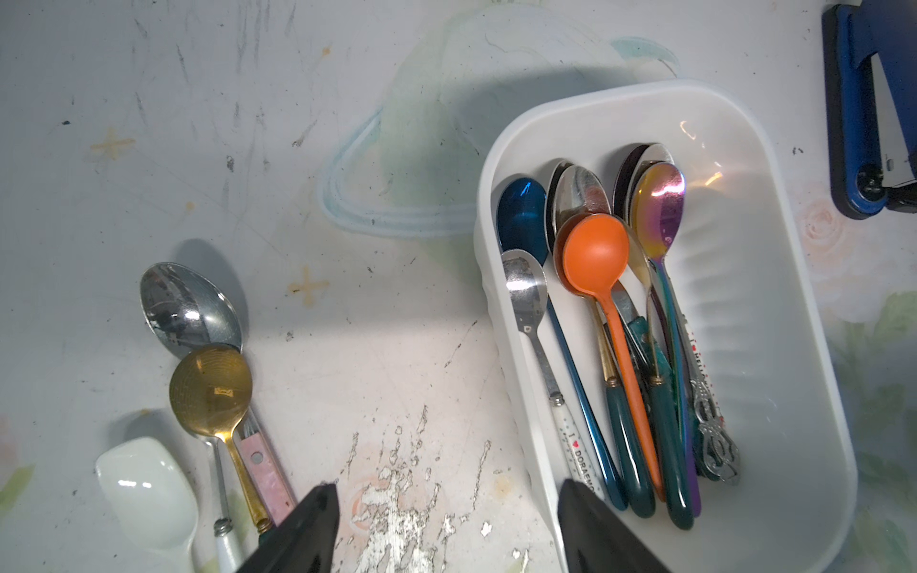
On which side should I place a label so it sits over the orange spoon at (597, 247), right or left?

right

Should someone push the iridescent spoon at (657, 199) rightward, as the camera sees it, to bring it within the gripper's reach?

no

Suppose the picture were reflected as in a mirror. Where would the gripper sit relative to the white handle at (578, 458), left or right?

right

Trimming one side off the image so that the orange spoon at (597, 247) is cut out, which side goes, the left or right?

right

